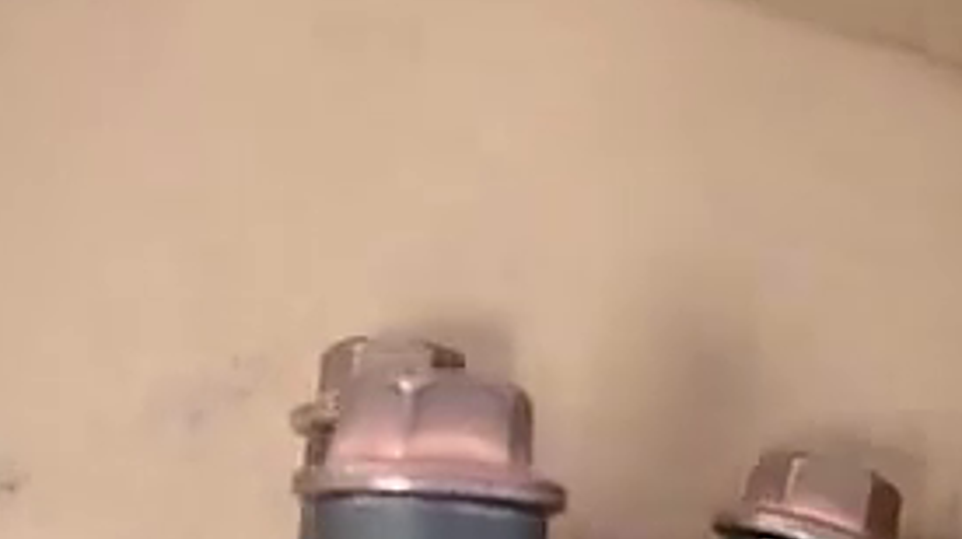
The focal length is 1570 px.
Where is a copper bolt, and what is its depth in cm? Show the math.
Position in the image: (816, 498)
Edges: (745, 480), (899, 527)
Size in pixels = √((899 - 745)² + (527 - 480)²) = 161 px
Real size ≈ 1.7 cm
Depth = focal length · real size / size in pixels = 1570 · 1.7 / 161 = 16.6 cm
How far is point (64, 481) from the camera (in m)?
0.183
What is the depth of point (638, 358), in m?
0.184
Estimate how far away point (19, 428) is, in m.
0.185
